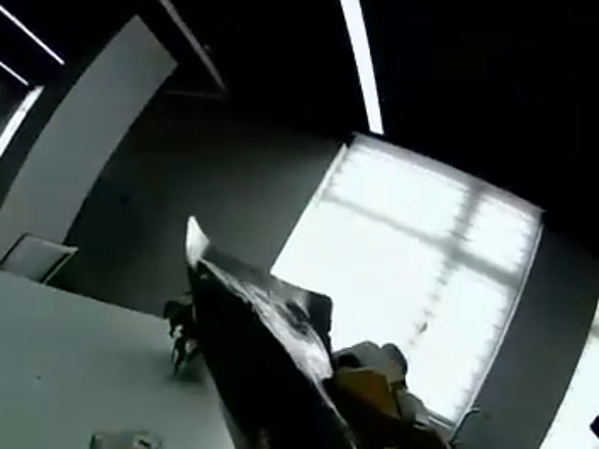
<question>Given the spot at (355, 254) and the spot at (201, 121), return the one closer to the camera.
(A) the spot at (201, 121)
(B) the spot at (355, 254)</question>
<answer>(B) the spot at (355, 254)</answer>
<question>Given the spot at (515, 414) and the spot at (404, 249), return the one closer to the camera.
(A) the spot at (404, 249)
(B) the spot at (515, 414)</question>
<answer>(B) the spot at (515, 414)</answer>
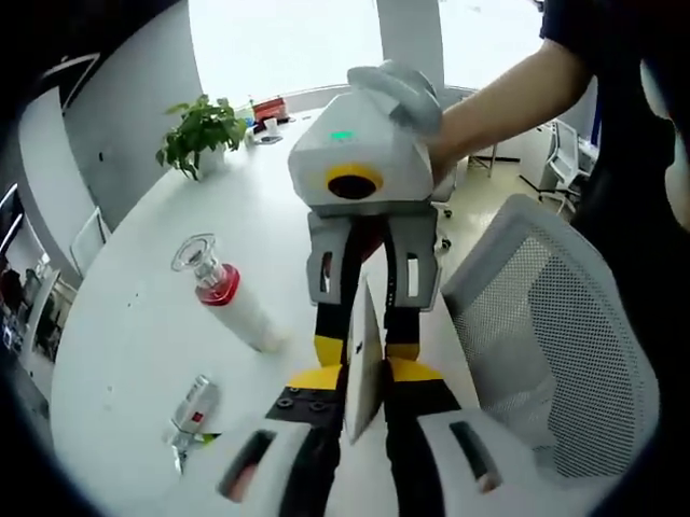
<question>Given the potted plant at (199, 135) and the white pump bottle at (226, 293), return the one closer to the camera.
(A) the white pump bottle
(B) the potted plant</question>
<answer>(A) the white pump bottle</answer>
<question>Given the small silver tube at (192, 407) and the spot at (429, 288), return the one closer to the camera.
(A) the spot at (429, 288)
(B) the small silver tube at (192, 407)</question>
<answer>(A) the spot at (429, 288)</answer>
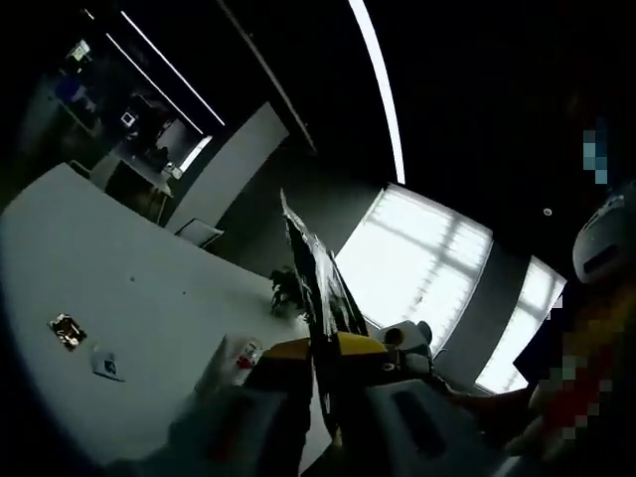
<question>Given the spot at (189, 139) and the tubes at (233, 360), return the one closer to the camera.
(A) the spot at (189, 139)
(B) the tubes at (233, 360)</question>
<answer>(B) the tubes at (233, 360)</answer>
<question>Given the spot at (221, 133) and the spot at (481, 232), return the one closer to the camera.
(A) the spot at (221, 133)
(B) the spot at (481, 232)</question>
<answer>(B) the spot at (481, 232)</answer>
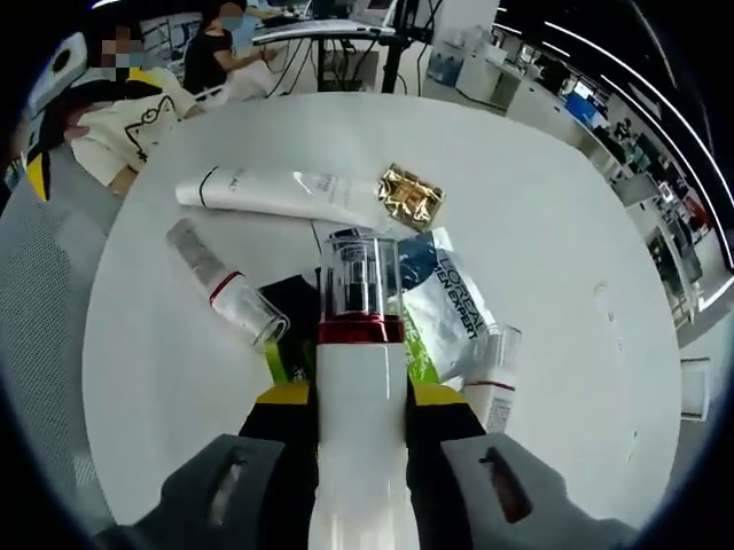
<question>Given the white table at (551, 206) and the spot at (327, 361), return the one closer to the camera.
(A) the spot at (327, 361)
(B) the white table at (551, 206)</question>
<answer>(A) the spot at (327, 361)</answer>
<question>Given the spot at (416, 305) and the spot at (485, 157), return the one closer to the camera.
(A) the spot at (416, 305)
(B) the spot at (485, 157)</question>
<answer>(A) the spot at (416, 305)</answer>
